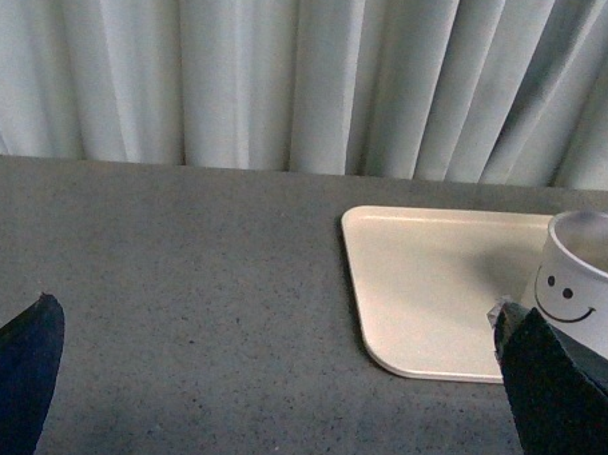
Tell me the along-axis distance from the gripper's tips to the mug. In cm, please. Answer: 19.2
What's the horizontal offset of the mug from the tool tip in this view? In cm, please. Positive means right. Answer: 23.6
